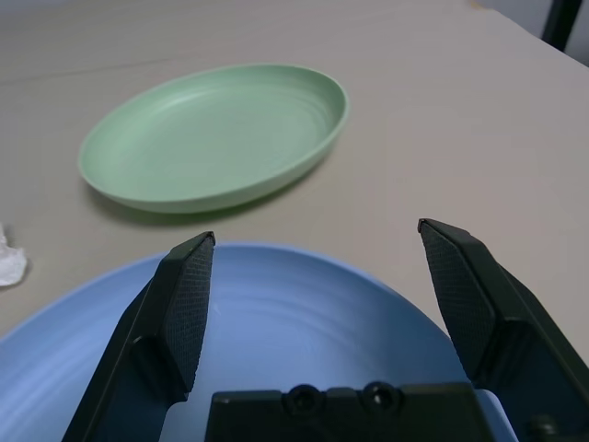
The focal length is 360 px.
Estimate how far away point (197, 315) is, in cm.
10.2
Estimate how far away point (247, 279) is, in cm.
16.1
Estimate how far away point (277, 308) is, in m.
0.151
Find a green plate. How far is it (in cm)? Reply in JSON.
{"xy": [212, 140], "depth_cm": 25.4}
